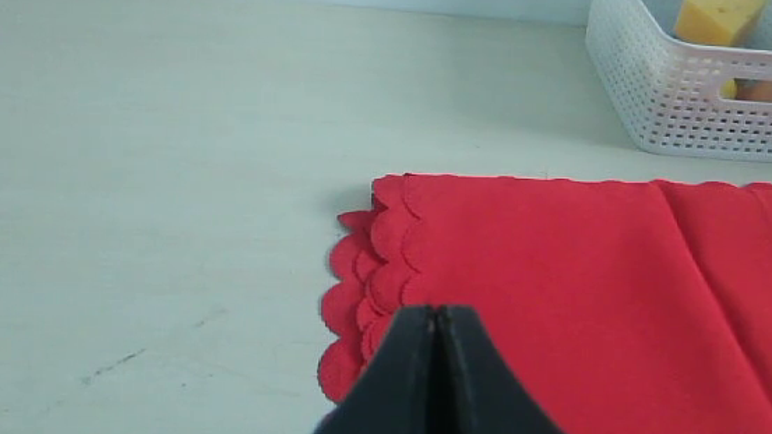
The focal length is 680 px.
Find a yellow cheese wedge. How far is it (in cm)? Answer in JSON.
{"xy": [709, 18], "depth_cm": 51.3}
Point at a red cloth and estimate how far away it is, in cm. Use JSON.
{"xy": [691, 328], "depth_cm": 35.2}
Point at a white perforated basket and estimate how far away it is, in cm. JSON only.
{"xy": [663, 81], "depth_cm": 46.4}
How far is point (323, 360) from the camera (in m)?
0.321
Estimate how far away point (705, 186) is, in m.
0.460
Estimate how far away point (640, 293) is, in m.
0.370
